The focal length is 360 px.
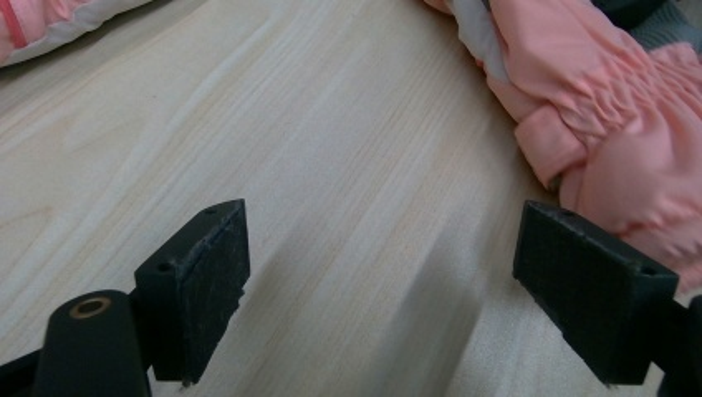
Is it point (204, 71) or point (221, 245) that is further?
point (204, 71)

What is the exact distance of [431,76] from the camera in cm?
15.0

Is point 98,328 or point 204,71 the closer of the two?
point 98,328

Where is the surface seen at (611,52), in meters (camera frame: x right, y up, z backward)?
(0.085, 0.047, -0.115)

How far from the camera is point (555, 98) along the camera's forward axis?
0.118m

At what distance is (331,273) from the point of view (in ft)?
0.371

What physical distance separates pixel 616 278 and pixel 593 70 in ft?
0.263

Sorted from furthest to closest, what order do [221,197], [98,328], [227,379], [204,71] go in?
[204,71]
[221,197]
[227,379]
[98,328]

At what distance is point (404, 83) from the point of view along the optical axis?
14.7 cm

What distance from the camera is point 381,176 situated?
12.9 centimetres

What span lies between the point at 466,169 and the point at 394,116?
1.34 inches

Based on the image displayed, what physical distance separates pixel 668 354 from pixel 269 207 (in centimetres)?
10.4

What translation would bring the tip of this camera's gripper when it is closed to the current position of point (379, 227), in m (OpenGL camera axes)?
(0.000, -0.003, -0.008)

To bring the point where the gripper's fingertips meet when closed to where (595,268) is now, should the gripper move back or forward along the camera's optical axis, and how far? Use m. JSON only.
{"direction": "back", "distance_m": 0.045}

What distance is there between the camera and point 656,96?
10.3 centimetres

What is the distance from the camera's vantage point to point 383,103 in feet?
0.467

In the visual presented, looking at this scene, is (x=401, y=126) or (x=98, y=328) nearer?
(x=98, y=328)

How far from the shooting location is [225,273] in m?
0.080

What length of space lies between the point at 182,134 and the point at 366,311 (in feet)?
0.296

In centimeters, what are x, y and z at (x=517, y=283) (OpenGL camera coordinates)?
(5.5, -2.8, -11.6)

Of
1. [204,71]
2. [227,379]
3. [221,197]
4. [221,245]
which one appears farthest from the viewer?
[204,71]

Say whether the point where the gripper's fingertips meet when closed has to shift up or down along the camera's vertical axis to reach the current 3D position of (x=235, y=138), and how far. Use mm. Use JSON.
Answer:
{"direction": "up", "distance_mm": 29}

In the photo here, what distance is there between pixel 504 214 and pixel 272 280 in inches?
3.23

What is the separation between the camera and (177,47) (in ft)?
0.483

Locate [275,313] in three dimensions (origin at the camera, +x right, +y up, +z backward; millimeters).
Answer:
(-22, -35, -107)

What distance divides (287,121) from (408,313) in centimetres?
8.1

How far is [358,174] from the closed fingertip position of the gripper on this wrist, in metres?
0.023
